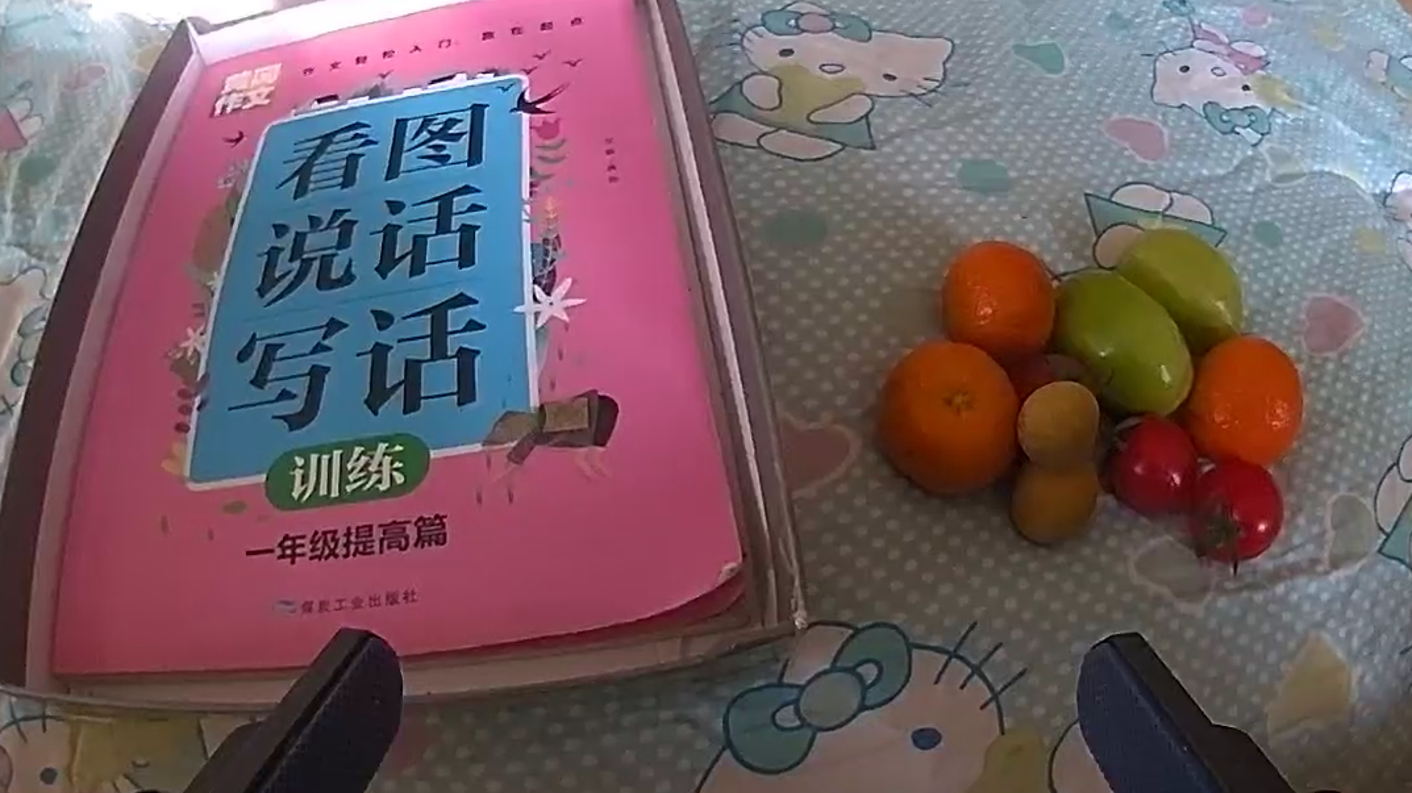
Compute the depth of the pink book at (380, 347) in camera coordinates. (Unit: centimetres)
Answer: 22.7 cm.
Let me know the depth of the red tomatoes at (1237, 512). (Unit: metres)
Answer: 0.201 m.
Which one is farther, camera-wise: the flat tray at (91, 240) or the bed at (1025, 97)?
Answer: The bed.
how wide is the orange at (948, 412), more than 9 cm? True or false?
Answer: False.
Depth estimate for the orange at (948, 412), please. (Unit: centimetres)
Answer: 21.0 cm.
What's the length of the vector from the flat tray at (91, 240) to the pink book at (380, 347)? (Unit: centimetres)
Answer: 13.3 cm.
